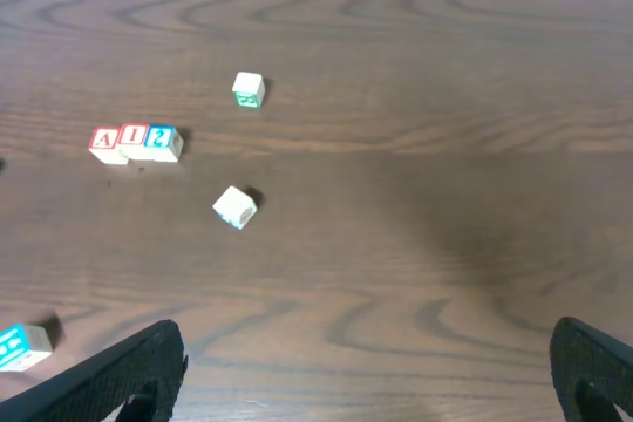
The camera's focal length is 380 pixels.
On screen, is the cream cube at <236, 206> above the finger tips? Yep.
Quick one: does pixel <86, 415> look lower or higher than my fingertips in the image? Lower.
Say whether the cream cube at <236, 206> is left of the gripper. Yep.
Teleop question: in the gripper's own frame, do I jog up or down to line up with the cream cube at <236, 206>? Down.
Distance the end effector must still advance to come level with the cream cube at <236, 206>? 295 mm.
